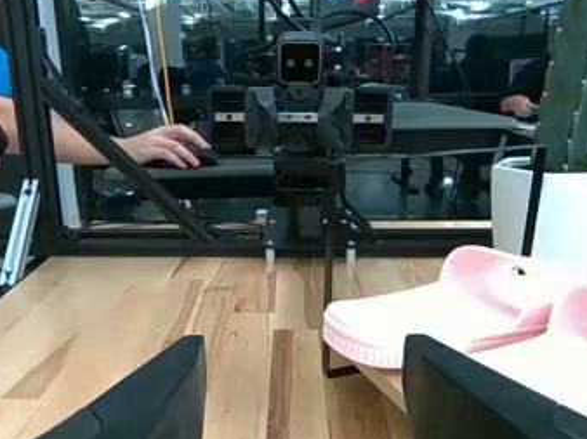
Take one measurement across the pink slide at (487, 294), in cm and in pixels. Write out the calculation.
Actual size ~ 19.9 cm
Opposite edges: (323, 335), (576, 272)
Apparent size = sqrt((576 - 323)**2 + (335 - 272)**2) = 261 px
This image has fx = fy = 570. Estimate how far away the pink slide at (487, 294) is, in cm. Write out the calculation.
Distance from the camera = focal length * actual size / apparent size = 570 * 19.9 / 261 = 43.5 cm
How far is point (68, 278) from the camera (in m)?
0.702
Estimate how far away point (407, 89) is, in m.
1.495
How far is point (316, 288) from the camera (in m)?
0.655
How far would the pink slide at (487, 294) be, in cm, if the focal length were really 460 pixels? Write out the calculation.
Distance from the camera = focal length * actual size / apparent size = 460 * 19.9 / 261 = 35.1 cm
